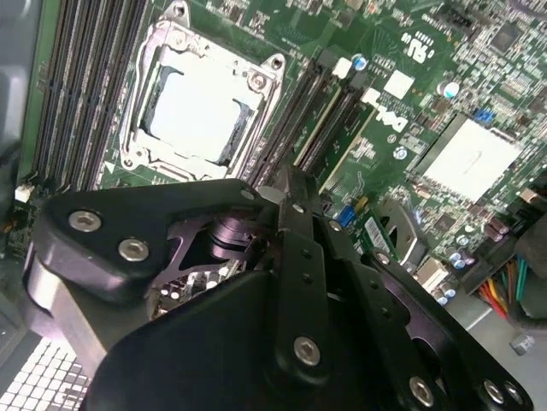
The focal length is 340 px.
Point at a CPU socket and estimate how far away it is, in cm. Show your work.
Location: (202, 104)
Endpoints: (135, 81), (272, 112)
Span in pixels = √((272 − 135)² + (112 − 81)²) = 140 px
Real span ≈ 7.7 cm
Depth = focal length × real span ÷ span in pixels = 340 × 7.7 ÷ 140 = 18.7 cm
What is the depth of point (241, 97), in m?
0.19
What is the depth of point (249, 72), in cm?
18.2
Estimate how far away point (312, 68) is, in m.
0.18
